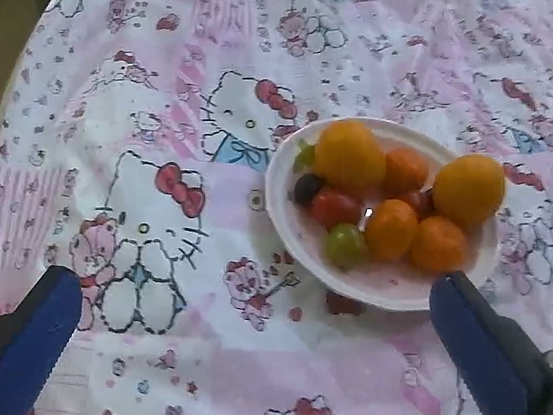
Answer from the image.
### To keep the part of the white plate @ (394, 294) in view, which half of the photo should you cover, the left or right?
left

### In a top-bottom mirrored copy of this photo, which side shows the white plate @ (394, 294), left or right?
right

